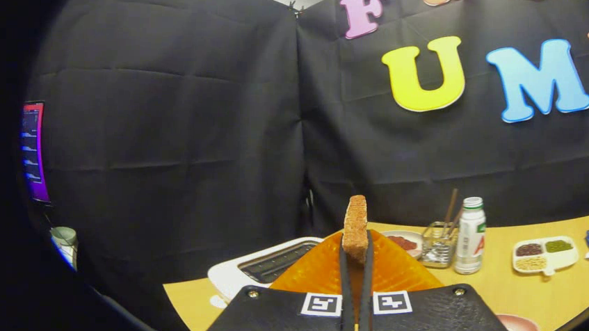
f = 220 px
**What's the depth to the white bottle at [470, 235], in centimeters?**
From the lens, the white bottle at [470, 235] is about 27.3 cm away.

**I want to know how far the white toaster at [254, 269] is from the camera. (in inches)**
The distance from the camera to the white toaster at [254, 269] is 10.4 in.

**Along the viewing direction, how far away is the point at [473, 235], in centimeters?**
The depth of the point at [473, 235] is 26.8 cm.

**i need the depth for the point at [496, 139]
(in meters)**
The camera is separated from the point at [496, 139] by 0.419 m.

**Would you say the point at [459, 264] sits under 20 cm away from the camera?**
No

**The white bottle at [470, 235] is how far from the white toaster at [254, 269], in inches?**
From the white toaster at [254, 269] to the white bottle at [470, 235] it is 13.5 in.

